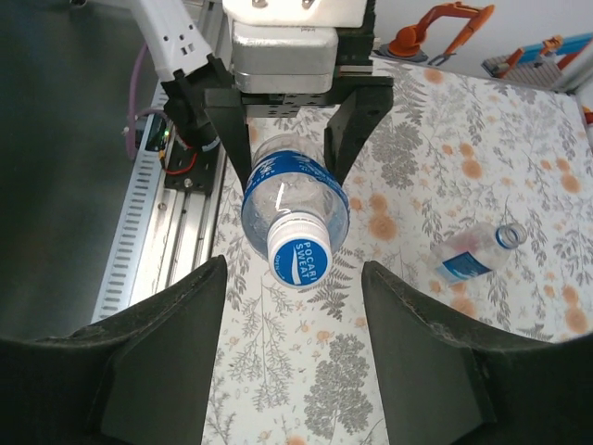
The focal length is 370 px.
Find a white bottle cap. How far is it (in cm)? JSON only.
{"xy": [299, 250], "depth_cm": 16.2}
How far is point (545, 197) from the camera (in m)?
0.657
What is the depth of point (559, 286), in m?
0.589
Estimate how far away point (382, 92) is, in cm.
20.3
